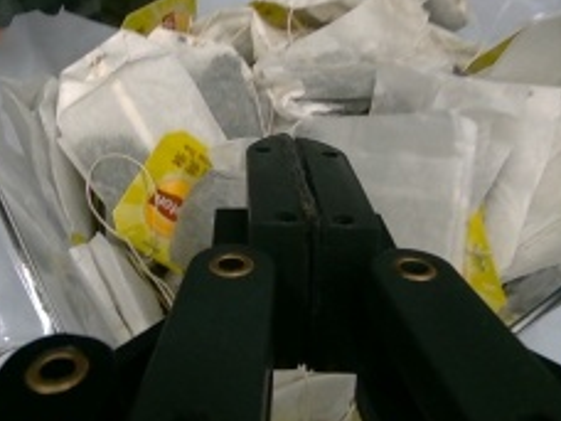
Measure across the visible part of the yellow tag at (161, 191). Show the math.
True span ~ 3.2 cm
Edge pixels: (144, 252), (179, 131)
Span in the image = sqrt((179 - 144)**2 + (252 - 131)**2) = 126 px
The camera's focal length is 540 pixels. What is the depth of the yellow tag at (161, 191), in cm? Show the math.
Distance from the camera = focal length * true span / span in the image = 540 * 3.2 / 126 = 13.7 cm
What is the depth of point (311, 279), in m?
0.081
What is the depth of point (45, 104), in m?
0.146
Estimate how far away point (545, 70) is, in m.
0.141
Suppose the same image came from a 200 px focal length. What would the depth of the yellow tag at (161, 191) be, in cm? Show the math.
Distance from the camera = focal length * true span / span in the image = 200 * 3.2 / 126 = 5.1 cm
